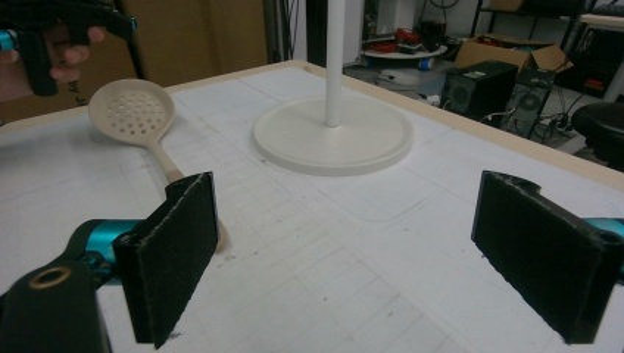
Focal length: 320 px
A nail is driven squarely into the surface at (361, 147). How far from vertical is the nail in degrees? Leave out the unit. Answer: 1
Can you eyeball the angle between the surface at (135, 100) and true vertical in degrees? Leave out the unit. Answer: 43
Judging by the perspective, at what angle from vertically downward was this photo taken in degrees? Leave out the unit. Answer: 56
